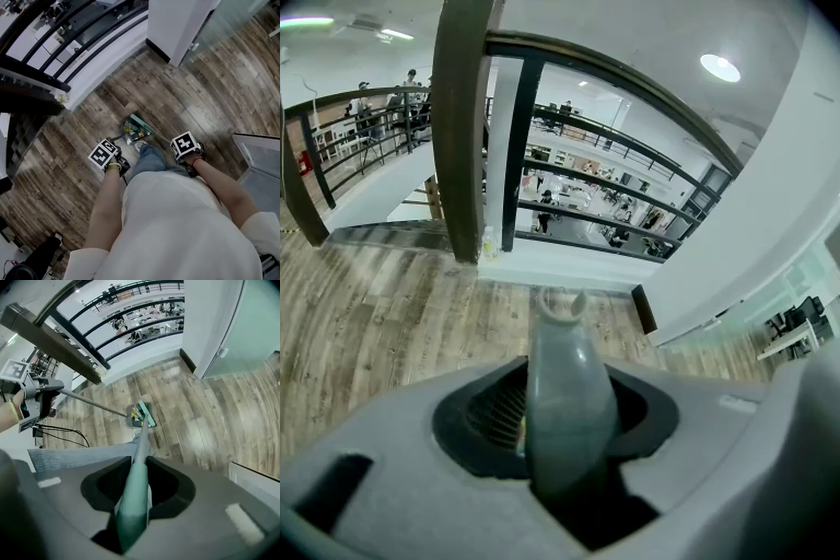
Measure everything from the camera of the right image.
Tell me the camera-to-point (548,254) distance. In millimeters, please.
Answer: Approximately 1016 millimetres.
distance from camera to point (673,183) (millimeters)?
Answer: 5051 millimetres.
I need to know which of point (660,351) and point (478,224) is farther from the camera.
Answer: The farther one is point (660,351).
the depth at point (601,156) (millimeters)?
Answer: Looks like 4801 millimetres.
